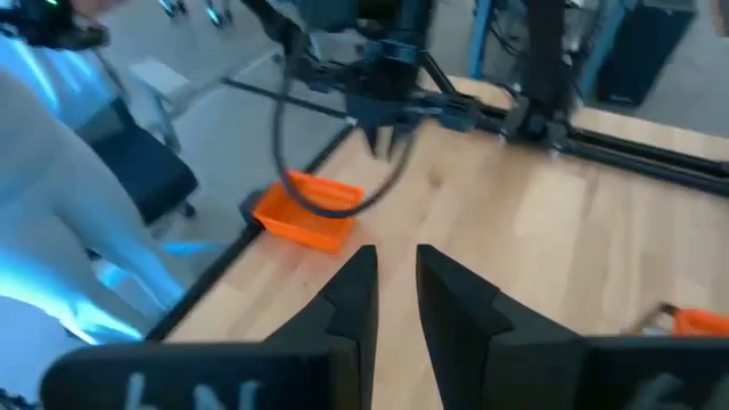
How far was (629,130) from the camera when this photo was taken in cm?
78.4

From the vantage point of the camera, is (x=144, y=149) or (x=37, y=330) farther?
(x=37, y=330)

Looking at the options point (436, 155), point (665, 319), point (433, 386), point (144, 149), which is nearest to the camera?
point (665, 319)

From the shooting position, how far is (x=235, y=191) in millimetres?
1730

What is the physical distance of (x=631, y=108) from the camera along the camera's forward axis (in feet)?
6.536

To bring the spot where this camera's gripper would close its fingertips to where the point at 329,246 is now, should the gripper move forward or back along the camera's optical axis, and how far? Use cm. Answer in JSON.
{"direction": "forward", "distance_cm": 47.8}

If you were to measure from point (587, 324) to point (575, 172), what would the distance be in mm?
320

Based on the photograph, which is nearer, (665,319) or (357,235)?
(665,319)

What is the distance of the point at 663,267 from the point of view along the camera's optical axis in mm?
565

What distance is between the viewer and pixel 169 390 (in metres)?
0.035

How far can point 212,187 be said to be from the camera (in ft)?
5.766

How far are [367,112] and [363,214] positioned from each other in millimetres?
324

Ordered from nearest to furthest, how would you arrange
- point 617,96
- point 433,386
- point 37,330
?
point 433,386, point 37,330, point 617,96

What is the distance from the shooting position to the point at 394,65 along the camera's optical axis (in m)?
0.338

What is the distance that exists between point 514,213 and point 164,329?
581mm

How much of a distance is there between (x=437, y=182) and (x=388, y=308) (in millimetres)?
276

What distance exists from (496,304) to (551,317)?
0.527 m

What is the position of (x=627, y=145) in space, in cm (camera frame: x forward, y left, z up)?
(74.2, -53.2, 12.0)

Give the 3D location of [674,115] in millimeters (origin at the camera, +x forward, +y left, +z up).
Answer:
(1964, -1668, 476)

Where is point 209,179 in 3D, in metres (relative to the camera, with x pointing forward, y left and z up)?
(1.795, 0.749, 0.122)

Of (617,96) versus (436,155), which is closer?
(436,155)

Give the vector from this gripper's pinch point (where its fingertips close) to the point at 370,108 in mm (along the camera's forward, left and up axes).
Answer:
(237, 4, 108)

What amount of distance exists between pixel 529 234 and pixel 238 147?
5.468ft

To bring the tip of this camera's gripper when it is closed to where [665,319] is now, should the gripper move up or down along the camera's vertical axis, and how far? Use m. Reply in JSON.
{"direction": "down", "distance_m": 0.086}

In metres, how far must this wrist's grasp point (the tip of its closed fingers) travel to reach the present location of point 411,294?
0.459

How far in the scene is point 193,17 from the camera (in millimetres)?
3158

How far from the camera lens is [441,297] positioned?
84mm
